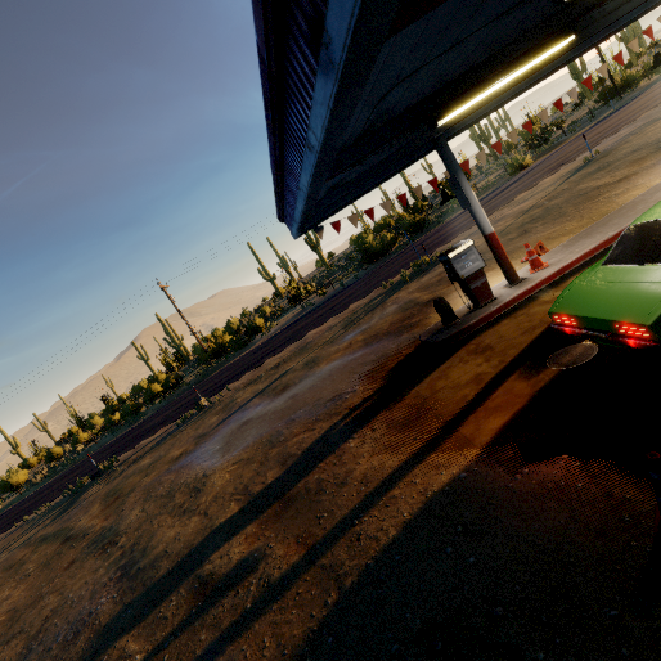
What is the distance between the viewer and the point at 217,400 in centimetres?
1842

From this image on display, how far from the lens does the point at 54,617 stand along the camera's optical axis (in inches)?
323

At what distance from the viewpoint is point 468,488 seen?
4.98 metres

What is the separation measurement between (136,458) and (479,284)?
16.0m

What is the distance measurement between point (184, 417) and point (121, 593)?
11775mm

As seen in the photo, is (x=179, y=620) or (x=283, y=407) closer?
(x=179, y=620)

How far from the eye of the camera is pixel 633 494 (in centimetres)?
388

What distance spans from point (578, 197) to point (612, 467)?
43.4 feet

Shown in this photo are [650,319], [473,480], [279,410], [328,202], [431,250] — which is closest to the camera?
[650,319]

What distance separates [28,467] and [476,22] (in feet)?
230

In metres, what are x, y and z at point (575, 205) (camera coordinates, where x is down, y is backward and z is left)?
(-4.11, -14.09, -8.00)

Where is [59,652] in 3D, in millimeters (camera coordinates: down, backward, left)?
(5617, -6830, 4730)

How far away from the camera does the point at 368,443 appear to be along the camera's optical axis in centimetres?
741

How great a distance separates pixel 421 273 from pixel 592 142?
42.2 ft

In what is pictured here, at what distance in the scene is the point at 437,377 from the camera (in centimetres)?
829

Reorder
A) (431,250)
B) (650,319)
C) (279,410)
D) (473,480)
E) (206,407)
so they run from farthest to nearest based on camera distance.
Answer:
(431,250)
(206,407)
(279,410)
(473,480)
(650,319)

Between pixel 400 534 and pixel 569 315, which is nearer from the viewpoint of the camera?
pixel 400 534

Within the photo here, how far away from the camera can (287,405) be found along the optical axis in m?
12.3

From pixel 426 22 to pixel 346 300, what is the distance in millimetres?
19833

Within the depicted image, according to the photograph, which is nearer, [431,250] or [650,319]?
[650,319]

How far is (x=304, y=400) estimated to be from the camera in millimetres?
11799

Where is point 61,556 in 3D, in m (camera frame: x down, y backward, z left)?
(6.80, -11.84, 8.13)

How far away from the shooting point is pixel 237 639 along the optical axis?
482cm
